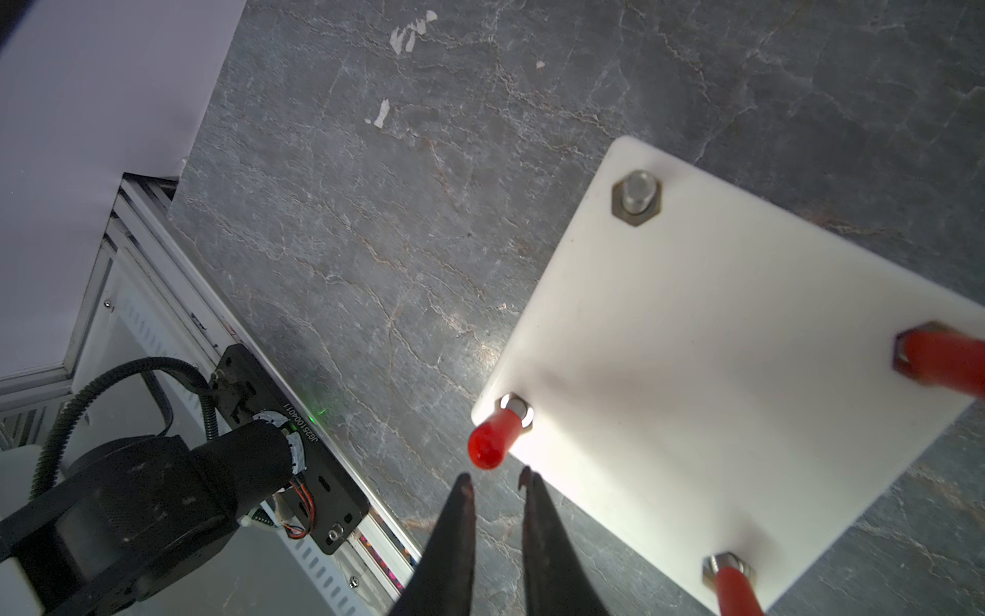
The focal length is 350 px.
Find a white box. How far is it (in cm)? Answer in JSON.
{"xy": [720, 373], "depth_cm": 10.1}
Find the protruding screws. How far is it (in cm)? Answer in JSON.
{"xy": [635, 196], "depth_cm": 10.1}
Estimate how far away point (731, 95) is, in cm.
18.2
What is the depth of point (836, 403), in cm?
9.2
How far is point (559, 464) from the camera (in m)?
0.121
